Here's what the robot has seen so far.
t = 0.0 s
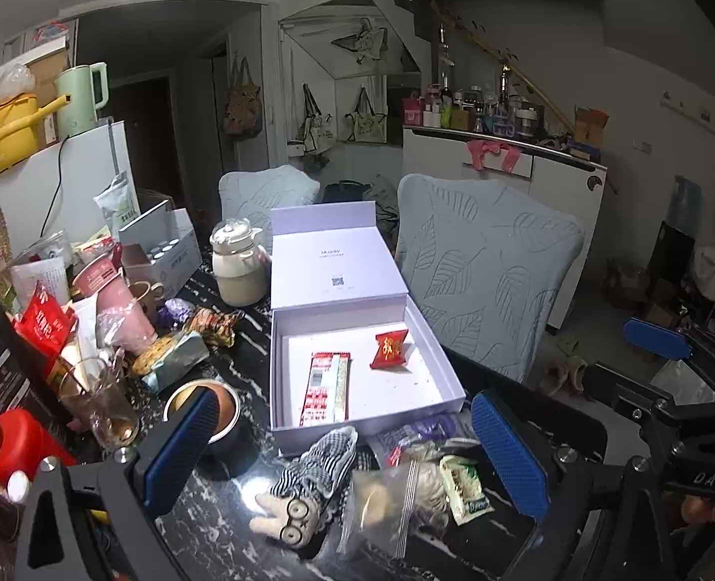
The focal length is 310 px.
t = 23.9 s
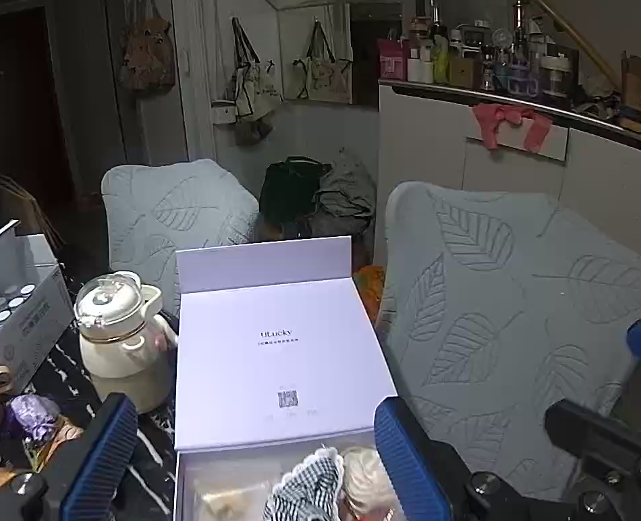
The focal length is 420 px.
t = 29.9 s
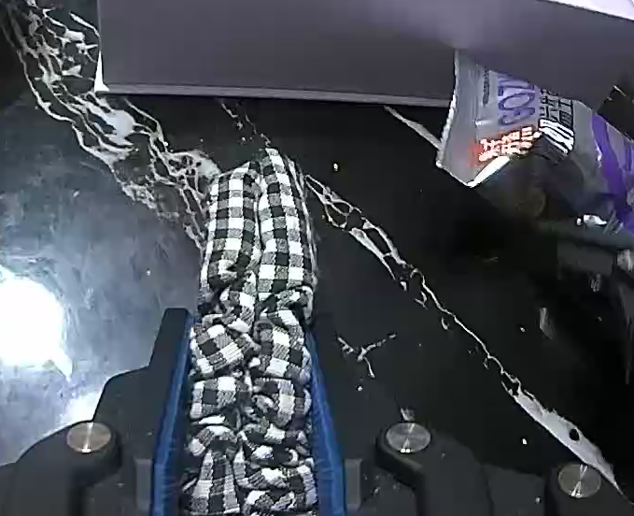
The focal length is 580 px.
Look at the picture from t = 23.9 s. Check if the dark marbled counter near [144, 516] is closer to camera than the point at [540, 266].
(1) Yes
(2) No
(1) Yes
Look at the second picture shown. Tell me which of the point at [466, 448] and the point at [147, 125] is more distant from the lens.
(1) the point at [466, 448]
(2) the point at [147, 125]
(2) the point at [147, 125]
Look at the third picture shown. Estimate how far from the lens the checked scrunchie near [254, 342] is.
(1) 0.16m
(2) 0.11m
(2) 0.11m
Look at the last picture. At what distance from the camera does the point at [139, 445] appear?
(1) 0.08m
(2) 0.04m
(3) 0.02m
(1) 0.08m
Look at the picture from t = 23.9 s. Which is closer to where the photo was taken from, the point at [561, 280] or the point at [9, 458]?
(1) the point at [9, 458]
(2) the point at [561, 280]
(1) the point at [9, 458]
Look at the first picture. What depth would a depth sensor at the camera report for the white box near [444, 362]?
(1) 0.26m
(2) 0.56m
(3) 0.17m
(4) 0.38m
(4) 0.38m
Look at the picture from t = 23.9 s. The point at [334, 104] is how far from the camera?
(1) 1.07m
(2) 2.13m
(2) 2.13m
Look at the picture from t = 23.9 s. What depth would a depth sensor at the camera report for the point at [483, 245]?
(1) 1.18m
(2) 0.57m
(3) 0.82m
(2) 0.57m
